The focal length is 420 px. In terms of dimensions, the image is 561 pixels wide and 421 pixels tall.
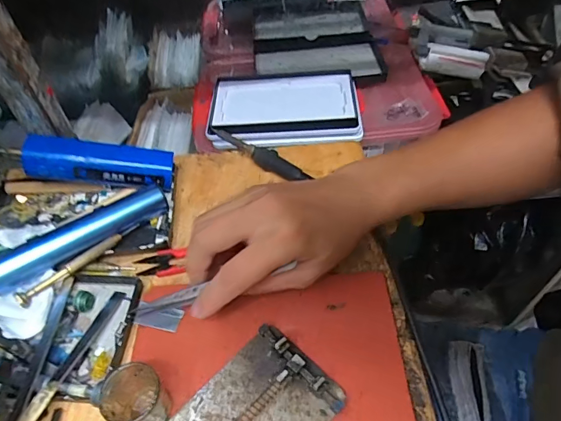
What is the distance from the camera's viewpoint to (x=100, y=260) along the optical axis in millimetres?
374

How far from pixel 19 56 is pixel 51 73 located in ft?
1.468

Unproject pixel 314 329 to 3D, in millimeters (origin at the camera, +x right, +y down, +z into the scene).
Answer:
(26, 92, 324)

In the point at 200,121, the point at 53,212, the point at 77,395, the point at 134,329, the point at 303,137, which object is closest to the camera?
the point at 77,395

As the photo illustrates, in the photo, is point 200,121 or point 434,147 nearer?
point 434,147

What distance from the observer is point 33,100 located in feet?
1.185

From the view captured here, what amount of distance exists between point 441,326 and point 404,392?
0.800 feet

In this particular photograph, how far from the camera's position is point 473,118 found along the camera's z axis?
36.4 centimetres

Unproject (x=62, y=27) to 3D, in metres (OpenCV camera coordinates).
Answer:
(-0.494, -0.415, 0.946)

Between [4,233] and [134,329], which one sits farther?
[4,233]

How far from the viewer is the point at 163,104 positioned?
657mm

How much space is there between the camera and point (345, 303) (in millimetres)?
338

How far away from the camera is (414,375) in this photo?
305mm

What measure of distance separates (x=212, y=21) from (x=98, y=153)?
0.418 m

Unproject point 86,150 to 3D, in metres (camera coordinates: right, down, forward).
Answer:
(-0.180, -0.056, 0.389)

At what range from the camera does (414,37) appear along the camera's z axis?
2.111 feet

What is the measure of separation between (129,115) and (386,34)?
1.472 ft

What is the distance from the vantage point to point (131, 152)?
0.400 meters

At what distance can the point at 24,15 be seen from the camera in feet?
3.011

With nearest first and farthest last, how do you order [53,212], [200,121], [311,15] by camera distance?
[53,212] → [200,121] → [311,15]

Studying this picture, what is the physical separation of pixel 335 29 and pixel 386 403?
525 millimetres

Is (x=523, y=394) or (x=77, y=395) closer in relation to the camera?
(x=77, y=395)

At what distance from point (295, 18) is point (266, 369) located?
0.552 metres
